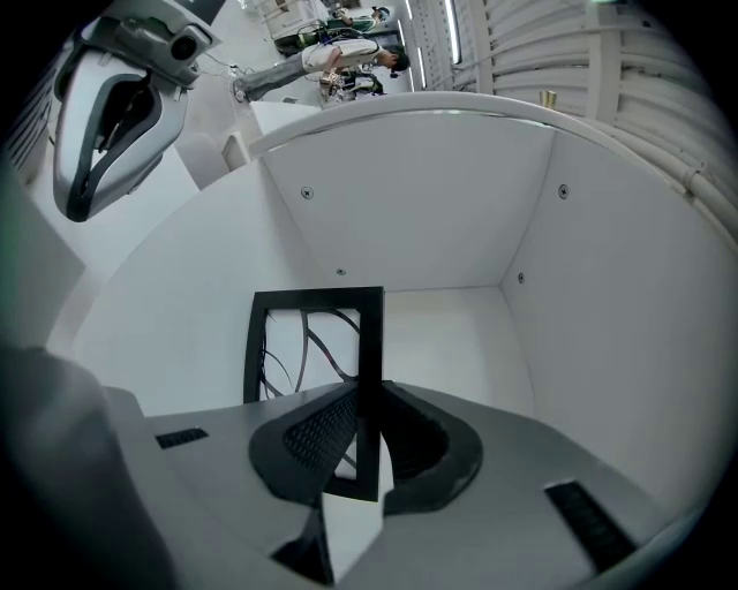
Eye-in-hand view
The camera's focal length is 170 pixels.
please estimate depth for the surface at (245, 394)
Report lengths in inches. The surface at (245, 394) sits about 4.8 inches away.
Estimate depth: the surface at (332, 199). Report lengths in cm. 18.0 centimetres or so.
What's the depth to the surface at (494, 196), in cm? Roughly 15.4 centimetres from the viewpoint.
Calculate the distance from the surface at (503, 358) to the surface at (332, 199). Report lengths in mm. Approximately 294 millimetres.
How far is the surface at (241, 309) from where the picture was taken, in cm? The depth is 13.0 centimetres.
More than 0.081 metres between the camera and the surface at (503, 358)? yes
